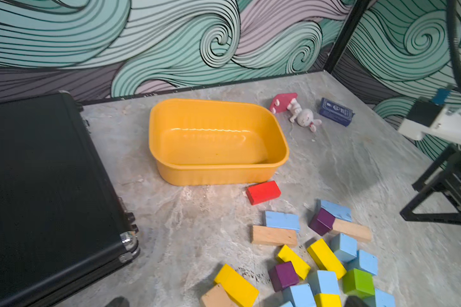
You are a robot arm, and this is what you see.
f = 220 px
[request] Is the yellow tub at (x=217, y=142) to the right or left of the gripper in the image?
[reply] left
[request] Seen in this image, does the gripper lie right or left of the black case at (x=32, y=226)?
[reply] right
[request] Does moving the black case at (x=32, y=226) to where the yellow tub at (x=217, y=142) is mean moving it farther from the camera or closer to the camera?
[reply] farther
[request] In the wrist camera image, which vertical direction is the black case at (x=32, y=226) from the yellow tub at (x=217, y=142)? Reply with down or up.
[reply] down
